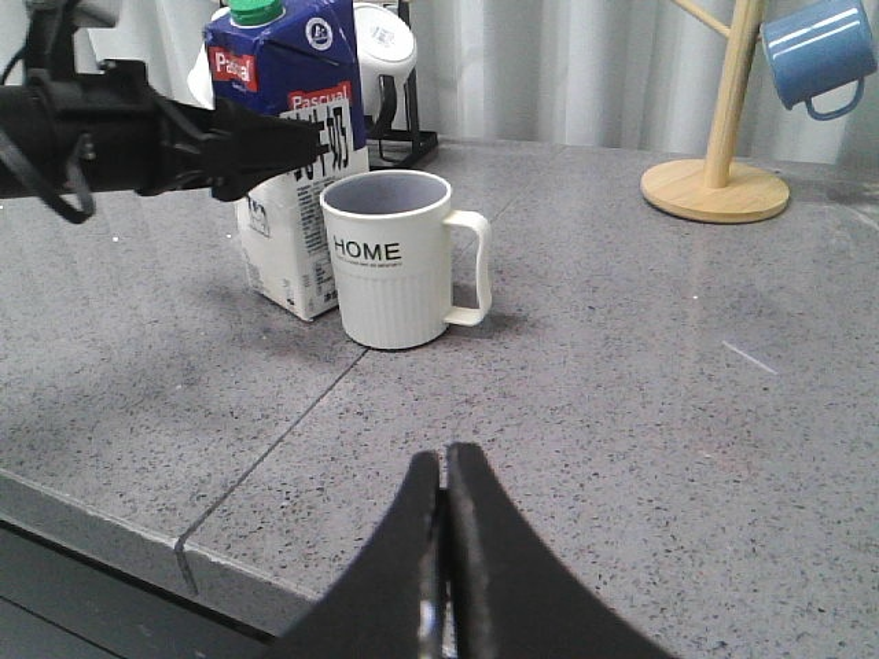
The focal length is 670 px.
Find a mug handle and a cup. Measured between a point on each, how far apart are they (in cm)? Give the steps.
Mug handle: pixel (471, 220), depth ≈ 41.0 cm
Cup: pixel (389, 218), depth ≈ 39.1 cm
Gap across the image ≈ 4.9 cm
Depth gap = 41.0 − 39.1 = 1.9 cm
Total distance = √(gap across the image² + depth gap²) = √(4.9² + 1.9²) = 5.3 cm
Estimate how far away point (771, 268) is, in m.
0.514
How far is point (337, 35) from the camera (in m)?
0.403
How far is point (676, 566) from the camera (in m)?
0.293
